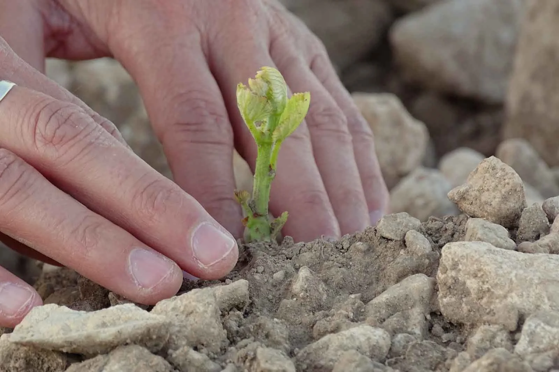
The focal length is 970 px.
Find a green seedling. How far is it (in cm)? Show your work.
Location: (268, 140)
Edges: (258, 239), (273, 68)
Size in the image = sqrt((273 - 258)**2 + (239 - 68)**2) = 172 px
Actual size ~ 5.2 cm
Depth = focal length * actual size / size in the image = 970 * 5.2 / 172 = 29.3 cm
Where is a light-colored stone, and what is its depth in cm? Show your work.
Location: (91, 329)
Edges: (14, 329), (168, 329)
Size in the image = 168 - 14 = 154 px
Actual size ~ 4.0 cm
Depth = focal length * actual size / size in the image = 970 * 4.0 / 154 = 25.2 cm
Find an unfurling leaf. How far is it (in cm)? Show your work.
Location: (292, 116)
Edges: (275, 141), (307, 92)
Size in the image = sqrt((307 - 275)**2 + (141 - 92)**2) = 59 px
Actual size ~ 1.8 cm
Depth = focal length * actual size / size in the image = 970 * 1.8 / 59 = 29.6 cm
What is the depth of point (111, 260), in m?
0.296
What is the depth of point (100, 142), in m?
0.312
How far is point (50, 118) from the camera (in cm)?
31.4
